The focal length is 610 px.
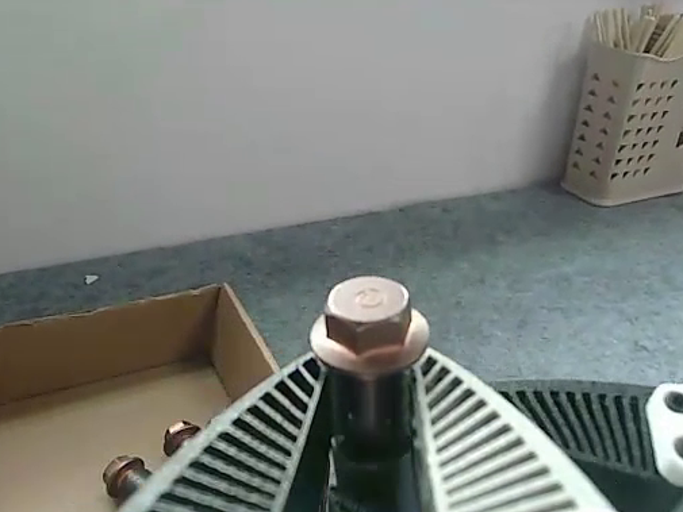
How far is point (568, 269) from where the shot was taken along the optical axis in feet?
1.703

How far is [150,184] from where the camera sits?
0.483 meters

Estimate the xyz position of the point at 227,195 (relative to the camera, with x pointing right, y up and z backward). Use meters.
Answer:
(-0.095, 0.051, -0.517)

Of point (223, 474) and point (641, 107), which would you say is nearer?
point (223, 474)

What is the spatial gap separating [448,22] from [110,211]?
12.63 inches

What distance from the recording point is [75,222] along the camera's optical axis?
47.2 cm

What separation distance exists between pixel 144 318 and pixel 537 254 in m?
0.342

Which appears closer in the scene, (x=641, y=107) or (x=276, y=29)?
(x=276, y=29)

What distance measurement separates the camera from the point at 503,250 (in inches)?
21.28

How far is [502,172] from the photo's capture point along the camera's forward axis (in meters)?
0.647

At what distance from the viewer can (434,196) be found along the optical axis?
2.032ft

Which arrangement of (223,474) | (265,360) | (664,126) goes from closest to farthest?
1. (223,474)
2. (265,360)
3. (664,126)

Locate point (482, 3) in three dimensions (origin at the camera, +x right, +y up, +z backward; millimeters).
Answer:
(123, 221, -535)

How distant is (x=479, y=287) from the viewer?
0.486m

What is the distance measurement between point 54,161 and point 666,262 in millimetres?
509

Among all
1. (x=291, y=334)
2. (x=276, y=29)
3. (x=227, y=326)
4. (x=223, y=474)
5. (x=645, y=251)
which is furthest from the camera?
(x=645, y=251)

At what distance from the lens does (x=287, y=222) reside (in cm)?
55.6

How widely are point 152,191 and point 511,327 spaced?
29.4 cm

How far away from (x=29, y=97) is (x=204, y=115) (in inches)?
4.59

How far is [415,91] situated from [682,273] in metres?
0.286

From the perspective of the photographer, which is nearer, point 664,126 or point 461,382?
point 461,382

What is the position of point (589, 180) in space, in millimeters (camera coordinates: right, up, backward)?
(263, 81, -639)

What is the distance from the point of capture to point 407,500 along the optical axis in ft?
0.386
